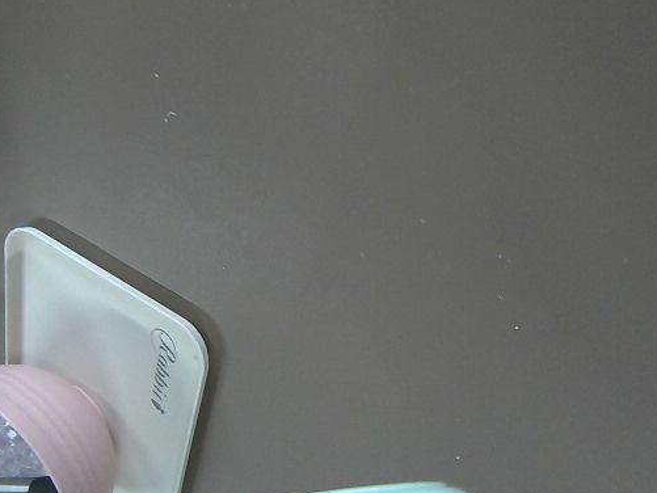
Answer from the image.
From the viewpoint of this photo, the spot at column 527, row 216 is 32.8cm away.
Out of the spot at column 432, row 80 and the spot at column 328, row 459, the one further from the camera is the spot at column 328, row 459.
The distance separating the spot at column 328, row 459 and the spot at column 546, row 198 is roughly 25.9cm.
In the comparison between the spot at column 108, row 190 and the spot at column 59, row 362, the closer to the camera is the spot at column 108, row 190.
